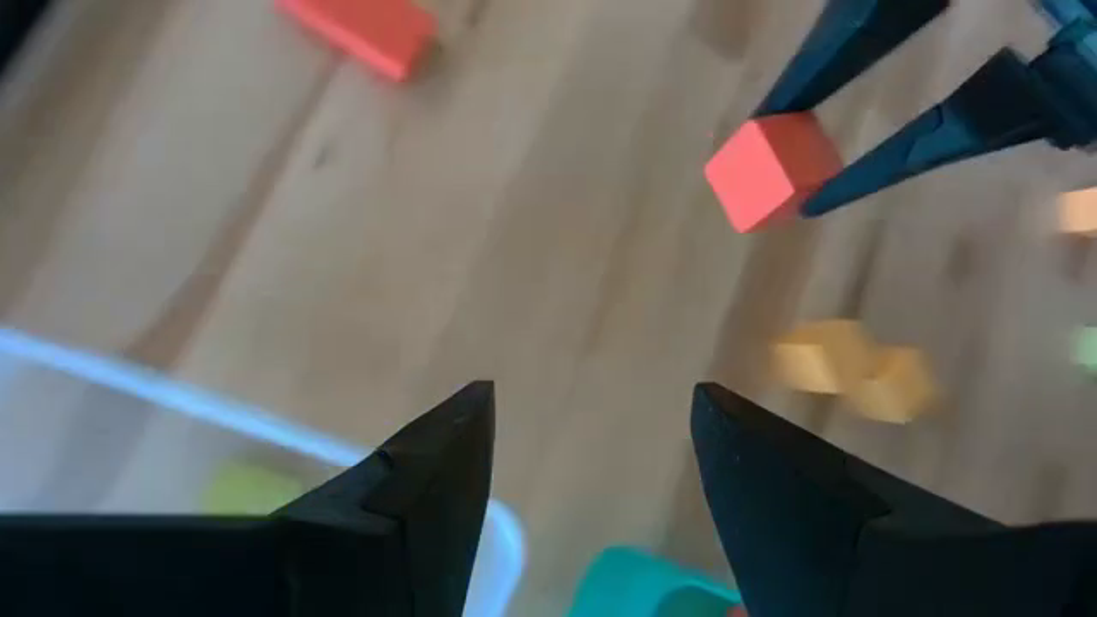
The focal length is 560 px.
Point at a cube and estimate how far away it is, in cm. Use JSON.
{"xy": [825, 353], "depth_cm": 28.6}
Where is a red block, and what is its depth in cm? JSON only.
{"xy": [779, 160], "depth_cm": 18.5}
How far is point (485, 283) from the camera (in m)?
0.259
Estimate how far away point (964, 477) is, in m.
0.354
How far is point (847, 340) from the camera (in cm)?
29.1
